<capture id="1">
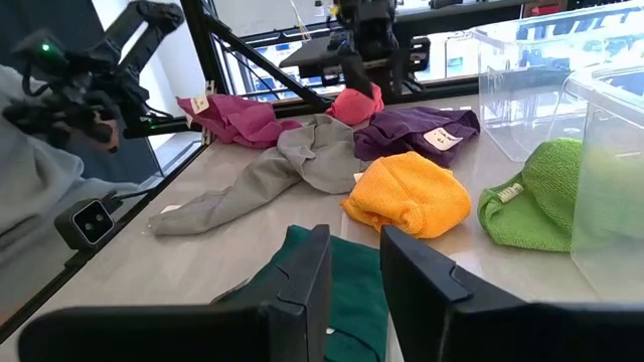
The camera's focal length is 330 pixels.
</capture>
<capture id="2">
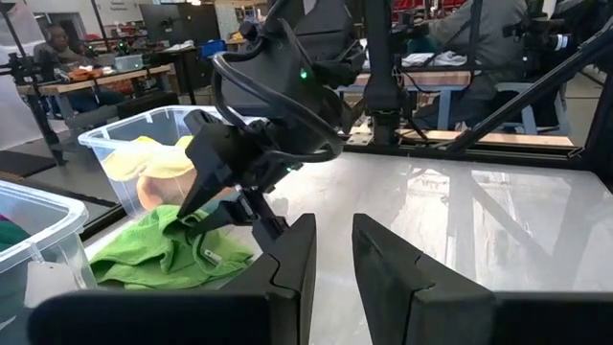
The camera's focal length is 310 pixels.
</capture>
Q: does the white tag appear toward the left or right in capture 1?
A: right
